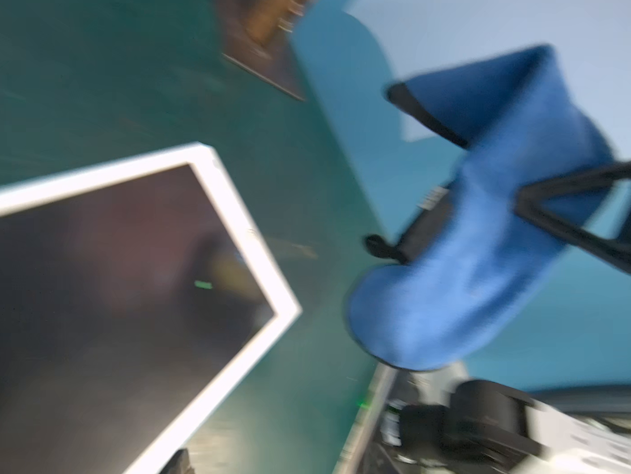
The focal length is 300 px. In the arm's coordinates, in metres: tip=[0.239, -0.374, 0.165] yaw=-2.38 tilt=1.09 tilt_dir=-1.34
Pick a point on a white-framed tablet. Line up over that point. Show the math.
White-framed tablet: at (70, 307)
Where the gripper would land: (117, 433)
Offset right in the picture ≈ -0.042 m
Offset up in the picture ≈ 0.069 m
Picture right, in the arm's axes = (cos(yaw), sin(yaw)) = (cos(-2.38), sin(-2.38)) = (-0.724, -0.690)
Picture up, in the arm's axes = (-sin(yaw), cos(yaw)) = (0.690, -0.724)
Move = offset right × picture right + offset up × picture up = -0.042 × (-0.724, -0.690) + 0.069 × (0.690, -0.724) = (0.078, -0.021) m
Target = tip + move = (0.239, -0.374) + (0.078, -0.021) = (0.317, -0.395) m
Length of the move = √(0.078² + (-0.021)²) = 0.081 m
Lined up before the move (within 0.02 m)? 0.081 ≥ 0.02, so no
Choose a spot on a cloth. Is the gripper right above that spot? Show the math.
Cloth: at (428, 308)
Where the gripper would land: (117, 433)
Offset right in the picture ≈ 0.140 m
Offset up in the picture ≈ 0.073 m
Picture right, in the arm's axes = (cos(yaw), sin(yaw)) = (cos(-2.38), sin(-2.38)) = (-0.724, -0.690)
Picture up, in the arm's axes = (-sin(yaw), cos(yaw)) = (0.690, -0.724)
Move = offset right × picture right + offset up × picture up = 0.140 × (-0.724, -0.690) + 0.073 × (0.690, -0.724) = (-0.051, -0.149) m
Target = tip + move = (0.239, -0.374) + (-0.051, -0.149) = (0.188, -0.523) m
Length of the move = √((-0.051)² + (-0.149)²) = 0.157 m
Lined up (within 0.02 m)? 0.157 ≥ 0.02, so no
